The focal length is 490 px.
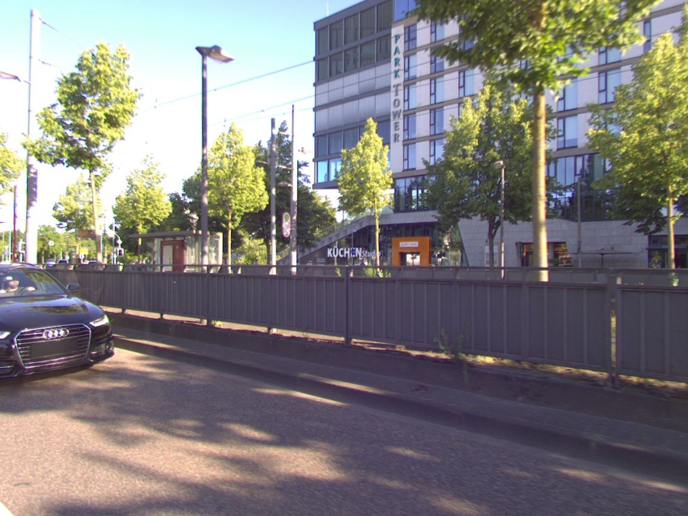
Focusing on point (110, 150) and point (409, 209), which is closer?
point (110, 150)

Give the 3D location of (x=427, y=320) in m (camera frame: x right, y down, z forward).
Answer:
(0.88, 0.64, 5.20)

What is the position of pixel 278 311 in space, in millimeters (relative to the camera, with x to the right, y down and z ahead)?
(-902, 710, 6693)

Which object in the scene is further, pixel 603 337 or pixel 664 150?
pixel 664 150

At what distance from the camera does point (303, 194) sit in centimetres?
4182

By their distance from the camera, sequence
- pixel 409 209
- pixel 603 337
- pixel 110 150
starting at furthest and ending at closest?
pixel 409 209 > pixel 110 150 > pixel 603 337

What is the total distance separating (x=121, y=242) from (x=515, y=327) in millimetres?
61835

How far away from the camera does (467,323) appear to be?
16.2 ft

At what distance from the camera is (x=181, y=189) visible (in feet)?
156

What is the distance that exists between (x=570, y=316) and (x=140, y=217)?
105 feet

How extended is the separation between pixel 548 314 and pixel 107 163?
10695 mm

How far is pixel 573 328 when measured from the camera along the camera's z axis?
4.34 m

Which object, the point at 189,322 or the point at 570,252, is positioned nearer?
the point at 189,322

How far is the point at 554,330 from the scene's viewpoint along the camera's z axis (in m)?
4.43

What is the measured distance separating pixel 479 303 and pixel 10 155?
68.0 feet

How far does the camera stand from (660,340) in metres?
3.94

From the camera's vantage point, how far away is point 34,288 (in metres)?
8.01

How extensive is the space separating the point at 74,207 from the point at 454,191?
2917cm

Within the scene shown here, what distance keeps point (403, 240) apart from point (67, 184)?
30.1 m

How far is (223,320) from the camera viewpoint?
7.44m

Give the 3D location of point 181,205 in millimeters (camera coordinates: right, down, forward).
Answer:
(-15716, -4984, 46751)

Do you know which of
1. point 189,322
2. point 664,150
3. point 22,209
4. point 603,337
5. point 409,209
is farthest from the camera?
point 409,209

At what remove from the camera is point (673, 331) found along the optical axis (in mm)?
3922
